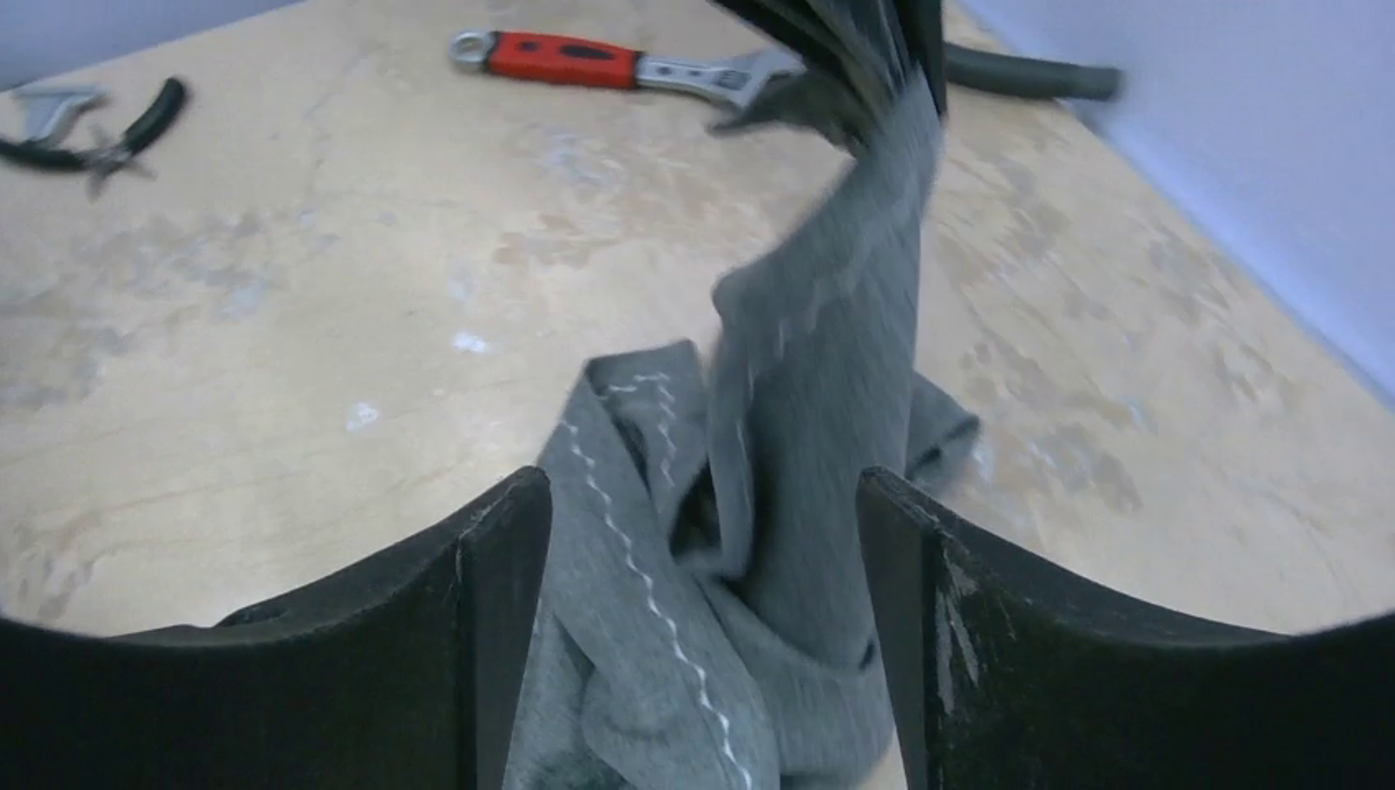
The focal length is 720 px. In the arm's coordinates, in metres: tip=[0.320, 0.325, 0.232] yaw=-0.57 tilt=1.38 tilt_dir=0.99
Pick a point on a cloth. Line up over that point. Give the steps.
Cloth: pixel (704, 683)
Where the gripper would land: (690, 632)
Error right in the image ~ 0.006 m
Error up in the image ~ -0.021 m
Image right, in the arm's axes = (cos(yaw), sin(yaw)) = (cos(-0.57), sin(-0.57)) = (0.842, -0.540)
Image up, in the arm's axes = (-sin(yaw), cos(yaw)) = (0.540, 0.842)
Move = error right * image right + error up * image up = 0.006 * (0.842, -0.540) + (-0.021) * (0.540, 0.842) = (-0.006, -0.021) m
Goal = tip + move = (0.320, 0.325) + (-0.006, -0.021) = (0.314, 0.304) m
Distance to move = sqrt((-0.006)**2 + (-0.021)**2) = 0.022 m
Lined up before moving (within 0.02 m)? 0.022 >= 0.02, so no
